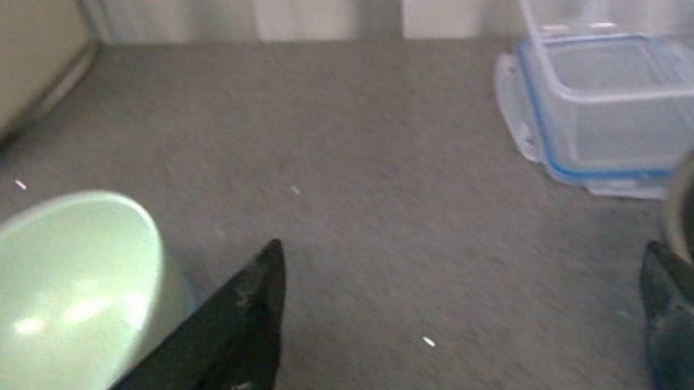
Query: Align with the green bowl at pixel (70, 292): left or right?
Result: left
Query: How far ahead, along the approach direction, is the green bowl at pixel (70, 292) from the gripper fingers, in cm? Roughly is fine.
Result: 15 cm
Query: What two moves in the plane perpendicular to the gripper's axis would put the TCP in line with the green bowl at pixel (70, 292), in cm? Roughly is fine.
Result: left by 18 cm, then down by 16 cm
